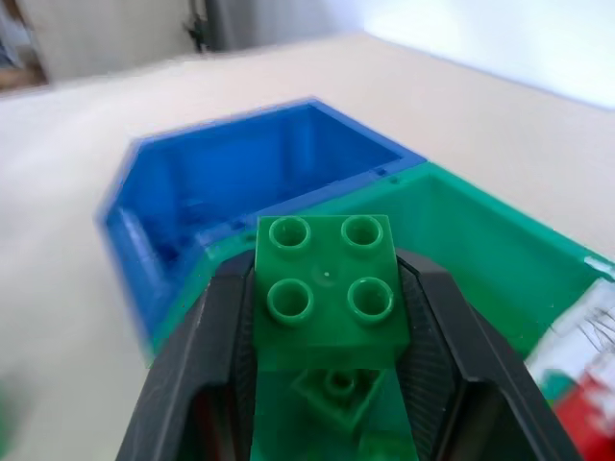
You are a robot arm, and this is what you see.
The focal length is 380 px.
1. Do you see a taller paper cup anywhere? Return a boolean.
False
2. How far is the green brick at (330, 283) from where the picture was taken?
Approximately 8.1 cm
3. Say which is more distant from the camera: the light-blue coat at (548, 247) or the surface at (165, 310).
I don't see any light-blue coat in this image.
